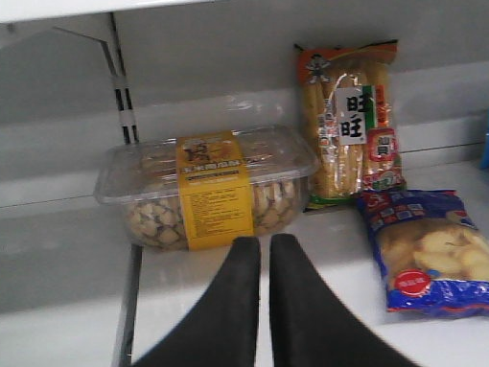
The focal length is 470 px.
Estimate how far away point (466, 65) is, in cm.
65.2
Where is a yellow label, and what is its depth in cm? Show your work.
Pixel: (211, 168)
Endpoints: (179, 195), (249, 185)
Span in the image = √((249 − 179)² + (195 − 185)²) = 71 px
Physical span ≈ 7.2 cm
Distance from the camera = focal length × physical span / span in the image = 470 × 7.2 / 71 = 47.7 cm
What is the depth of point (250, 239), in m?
0.115
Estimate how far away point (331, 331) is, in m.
0.075
